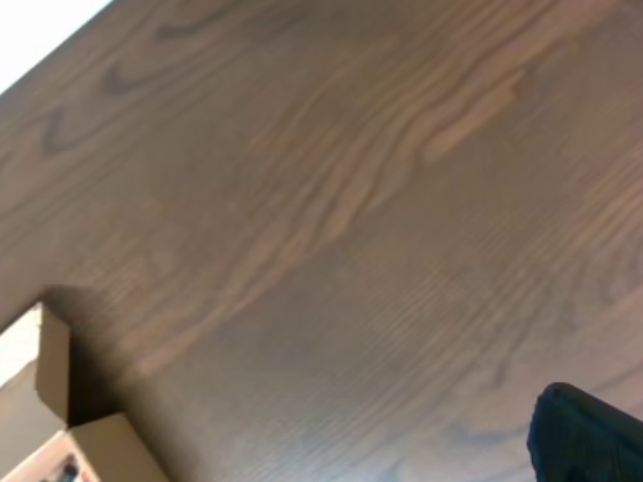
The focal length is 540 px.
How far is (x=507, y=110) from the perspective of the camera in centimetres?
50.0

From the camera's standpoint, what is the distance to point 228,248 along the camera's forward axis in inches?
19.77

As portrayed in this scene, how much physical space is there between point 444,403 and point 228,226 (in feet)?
0.797

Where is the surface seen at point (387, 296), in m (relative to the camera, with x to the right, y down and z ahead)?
(0.056, 0.048, 0.484)

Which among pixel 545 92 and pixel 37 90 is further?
pixel 37 90

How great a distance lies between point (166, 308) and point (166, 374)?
62 millimetres

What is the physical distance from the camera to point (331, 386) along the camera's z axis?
476 millimetres

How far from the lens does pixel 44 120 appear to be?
0.540 m

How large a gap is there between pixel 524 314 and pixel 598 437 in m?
0.410

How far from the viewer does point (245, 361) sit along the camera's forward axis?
0.485 m

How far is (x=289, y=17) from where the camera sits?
533 mm

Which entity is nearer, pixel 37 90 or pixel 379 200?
pixel 379 200

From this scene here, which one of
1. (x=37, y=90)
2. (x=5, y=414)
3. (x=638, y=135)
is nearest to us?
(x=5, y=414)

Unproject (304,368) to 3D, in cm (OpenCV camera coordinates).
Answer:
(-1.6, 11.2, 48.0)

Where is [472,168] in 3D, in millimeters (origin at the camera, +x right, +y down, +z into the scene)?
(130, -64, 495)

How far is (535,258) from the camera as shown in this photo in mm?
479

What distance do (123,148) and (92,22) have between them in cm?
15.3

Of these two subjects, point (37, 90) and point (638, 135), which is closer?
point (638, 135)

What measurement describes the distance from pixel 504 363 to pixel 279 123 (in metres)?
0.288

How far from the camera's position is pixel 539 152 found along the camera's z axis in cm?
49.2

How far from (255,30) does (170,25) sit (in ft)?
0.302

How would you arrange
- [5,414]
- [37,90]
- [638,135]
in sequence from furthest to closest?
[37,90]
[638,135]
[5,414]

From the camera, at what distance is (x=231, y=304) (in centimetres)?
49.4
